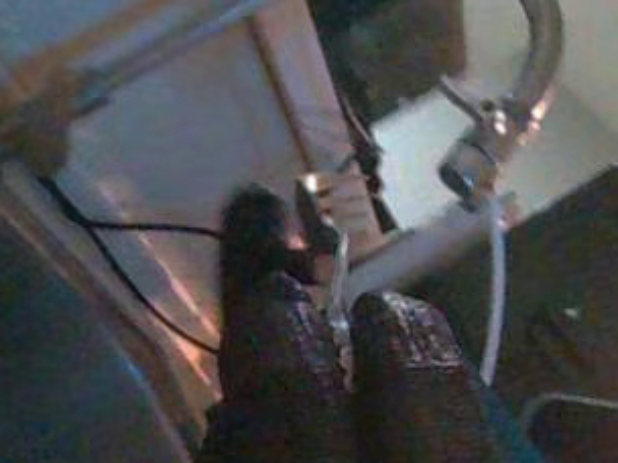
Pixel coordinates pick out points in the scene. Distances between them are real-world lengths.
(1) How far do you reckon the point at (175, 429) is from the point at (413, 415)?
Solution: approximately 56.3 cm
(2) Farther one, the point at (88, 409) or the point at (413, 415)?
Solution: the point at (88, 409)
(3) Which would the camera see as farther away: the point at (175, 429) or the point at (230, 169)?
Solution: the point at (230, 169)
